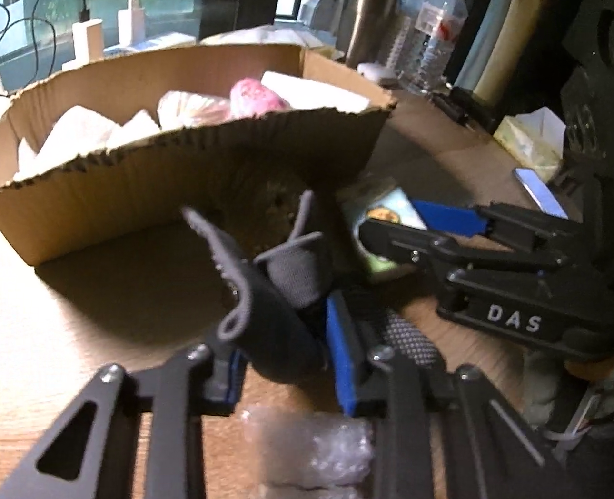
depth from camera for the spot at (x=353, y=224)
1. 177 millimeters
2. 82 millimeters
1
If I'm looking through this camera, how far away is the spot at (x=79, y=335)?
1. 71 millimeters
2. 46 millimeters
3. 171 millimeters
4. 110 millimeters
4
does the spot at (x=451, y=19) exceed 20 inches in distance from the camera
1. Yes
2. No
2
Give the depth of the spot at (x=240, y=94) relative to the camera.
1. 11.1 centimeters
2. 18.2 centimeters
2
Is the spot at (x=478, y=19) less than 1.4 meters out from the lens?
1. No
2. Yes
2
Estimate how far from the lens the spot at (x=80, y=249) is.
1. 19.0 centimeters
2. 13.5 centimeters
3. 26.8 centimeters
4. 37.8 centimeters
2
